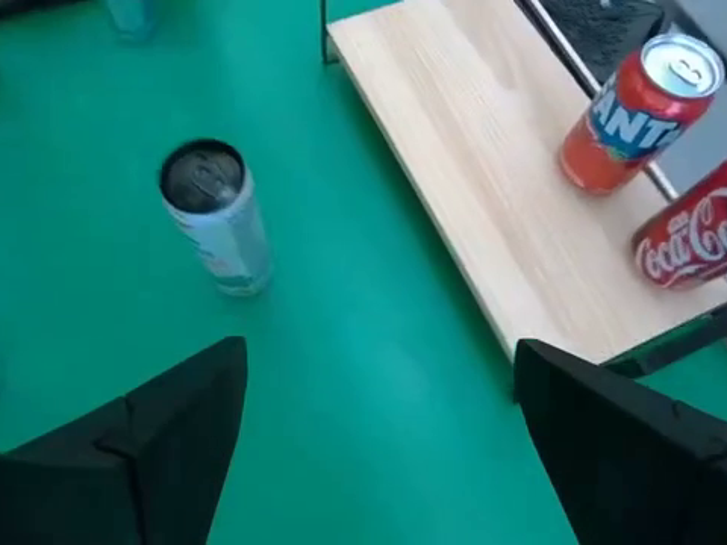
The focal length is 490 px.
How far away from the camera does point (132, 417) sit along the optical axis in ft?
0.215

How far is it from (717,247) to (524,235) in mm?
129

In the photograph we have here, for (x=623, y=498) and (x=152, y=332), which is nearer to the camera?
(x=623, y=498)

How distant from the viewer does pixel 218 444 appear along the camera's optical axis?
0.087m

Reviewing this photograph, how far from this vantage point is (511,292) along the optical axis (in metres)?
0.394

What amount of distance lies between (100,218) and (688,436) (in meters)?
0.486

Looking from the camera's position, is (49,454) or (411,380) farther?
(411,380)

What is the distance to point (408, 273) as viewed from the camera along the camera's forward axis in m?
0.450

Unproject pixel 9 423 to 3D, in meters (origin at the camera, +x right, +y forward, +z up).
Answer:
(-0.287, 0.378, -0.122)

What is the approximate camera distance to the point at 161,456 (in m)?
0.064

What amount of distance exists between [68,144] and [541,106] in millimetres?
463

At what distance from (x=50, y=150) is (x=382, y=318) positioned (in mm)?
368

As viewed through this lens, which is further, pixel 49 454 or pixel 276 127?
pixel 276 127

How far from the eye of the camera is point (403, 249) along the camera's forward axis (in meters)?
0.459

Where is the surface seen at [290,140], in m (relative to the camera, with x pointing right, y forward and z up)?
(-0.075, 0.495, 0.135)

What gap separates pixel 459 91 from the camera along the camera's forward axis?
470 millimetres

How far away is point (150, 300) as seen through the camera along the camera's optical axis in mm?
424

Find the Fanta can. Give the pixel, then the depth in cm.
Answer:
[635, 112], 34.5 cm

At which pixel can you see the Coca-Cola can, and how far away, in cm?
[724, 227], 32.7 cm
